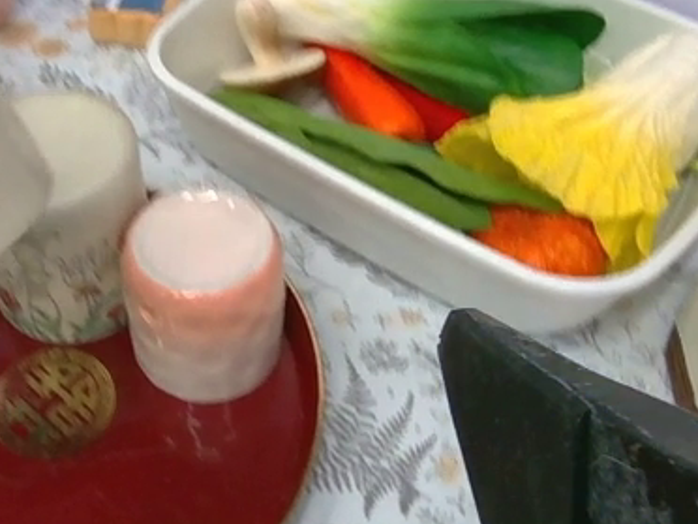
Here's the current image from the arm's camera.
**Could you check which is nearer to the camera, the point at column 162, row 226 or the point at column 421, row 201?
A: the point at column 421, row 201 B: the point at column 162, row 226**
B

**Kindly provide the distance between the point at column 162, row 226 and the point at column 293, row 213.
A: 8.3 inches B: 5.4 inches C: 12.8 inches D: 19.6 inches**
B

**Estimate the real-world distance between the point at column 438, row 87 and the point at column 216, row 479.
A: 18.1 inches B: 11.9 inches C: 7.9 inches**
B

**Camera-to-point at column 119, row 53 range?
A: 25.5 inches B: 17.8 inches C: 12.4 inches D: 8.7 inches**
A

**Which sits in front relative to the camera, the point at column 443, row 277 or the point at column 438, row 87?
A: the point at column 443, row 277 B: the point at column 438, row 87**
A

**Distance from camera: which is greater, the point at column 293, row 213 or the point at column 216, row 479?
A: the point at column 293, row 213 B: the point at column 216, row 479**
A

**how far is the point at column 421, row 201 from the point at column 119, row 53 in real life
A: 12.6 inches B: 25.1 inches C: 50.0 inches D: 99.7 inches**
A

